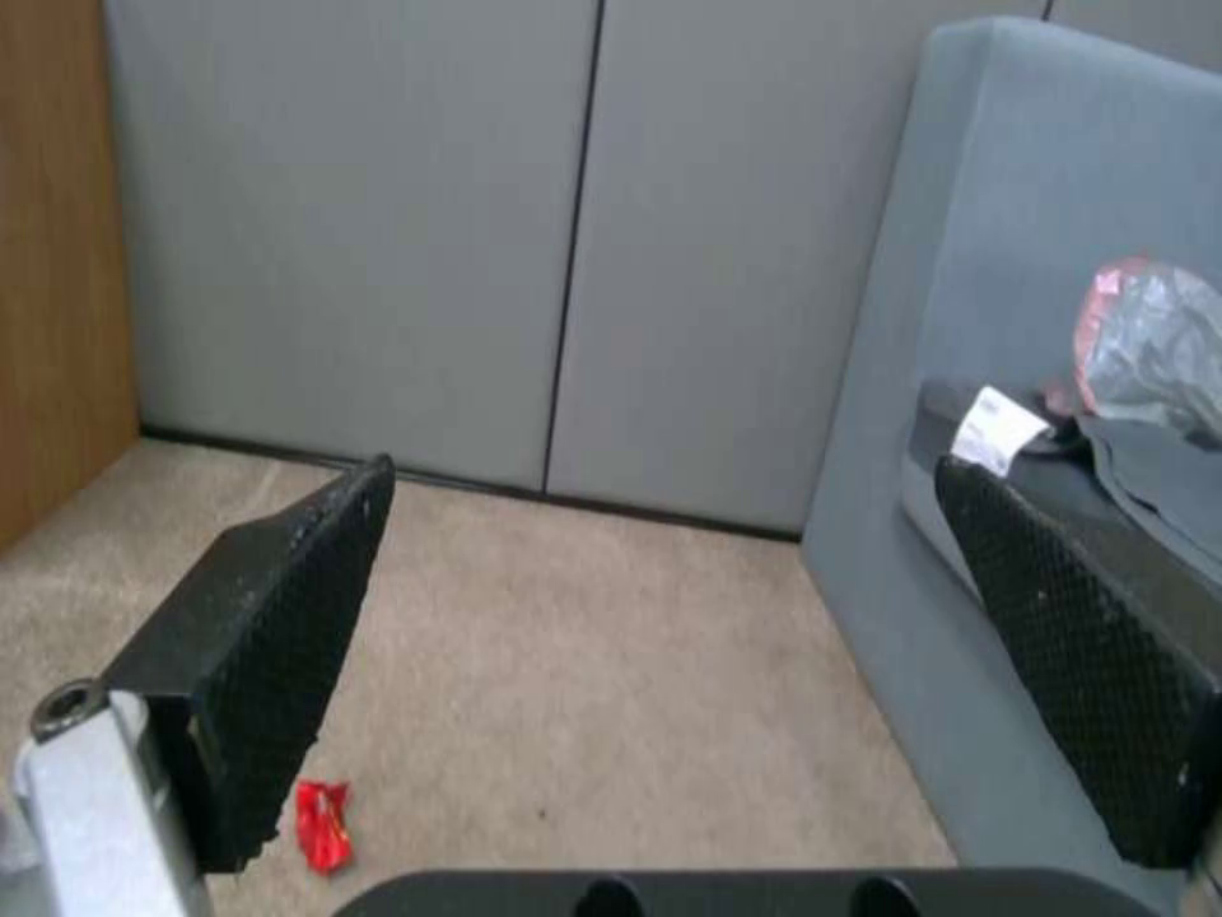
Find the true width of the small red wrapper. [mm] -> 39mm
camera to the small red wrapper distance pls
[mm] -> 479mm
